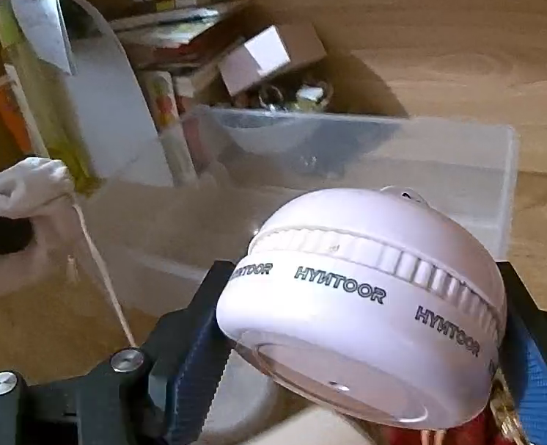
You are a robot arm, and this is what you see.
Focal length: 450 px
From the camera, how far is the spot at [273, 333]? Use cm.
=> 8.5
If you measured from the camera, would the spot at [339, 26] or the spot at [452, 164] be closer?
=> spot at [452, 164]
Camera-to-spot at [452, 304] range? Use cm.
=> 7.9
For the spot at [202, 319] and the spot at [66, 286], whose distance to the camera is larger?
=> spot at [66, 286]
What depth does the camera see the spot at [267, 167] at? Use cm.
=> 38.3
